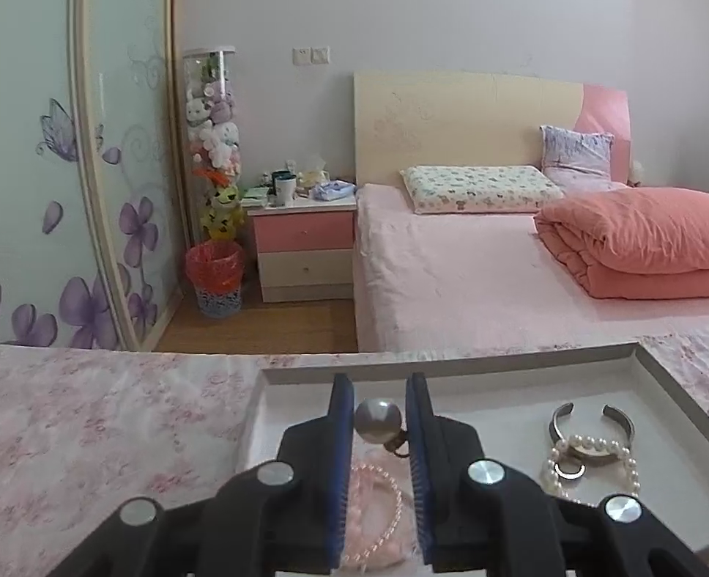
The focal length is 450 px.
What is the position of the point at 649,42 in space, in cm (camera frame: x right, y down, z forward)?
(166.1, -140.2, 186.9)

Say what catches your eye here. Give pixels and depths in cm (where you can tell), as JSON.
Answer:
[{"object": "pink bead bracelet", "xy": [376, 504]}, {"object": "bed", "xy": [491, 269], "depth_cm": 129.5}, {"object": "nightstand", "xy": [301, 245], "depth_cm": 194.9}, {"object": "white pearl bracelet", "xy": [598, 453]}]

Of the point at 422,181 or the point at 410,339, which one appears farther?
the point at 422,181

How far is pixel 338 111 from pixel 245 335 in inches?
44.53

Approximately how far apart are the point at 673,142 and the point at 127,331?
3019 millimetres

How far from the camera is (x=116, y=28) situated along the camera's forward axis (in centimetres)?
130.8

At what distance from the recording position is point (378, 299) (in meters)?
1.21

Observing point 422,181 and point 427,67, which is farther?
point 427,67

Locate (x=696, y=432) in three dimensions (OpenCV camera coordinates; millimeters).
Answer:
(253, 110, 253)

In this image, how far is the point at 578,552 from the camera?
65 millimetres

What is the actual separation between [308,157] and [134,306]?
3.564 ft

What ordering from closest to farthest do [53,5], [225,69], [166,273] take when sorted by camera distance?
[53,5]
[225,69]
[166,273]

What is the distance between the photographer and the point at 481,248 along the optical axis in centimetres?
143.5

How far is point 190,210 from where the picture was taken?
7.293 ft

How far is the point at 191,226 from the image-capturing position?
7.378ft

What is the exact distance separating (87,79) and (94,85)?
86 millimetres

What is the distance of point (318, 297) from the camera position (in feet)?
6.75

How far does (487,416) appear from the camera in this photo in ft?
1.06
